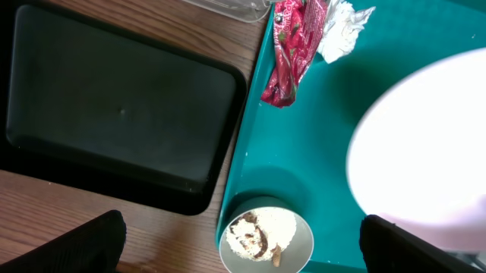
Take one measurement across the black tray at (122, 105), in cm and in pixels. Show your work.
Physical size ≈ 19.4 cm
Edge pixels: (88, 189), (127, 31)
Apparent size = √((127 - 88)² + (189 - 31)²) = 163 px
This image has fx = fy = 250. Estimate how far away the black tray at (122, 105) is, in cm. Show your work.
Distance from the camera = focal length · physical size / apparent size = 250 · 19.4 / 163 = 29.8 cm
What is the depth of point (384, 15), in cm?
28.4
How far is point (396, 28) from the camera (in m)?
0.289
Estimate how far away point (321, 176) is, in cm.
34.1
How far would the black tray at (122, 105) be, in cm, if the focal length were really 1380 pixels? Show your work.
Distance from the camera = focal length · physical size / apparent size = 1380 · 19.4 / 163 = 164.2 cm
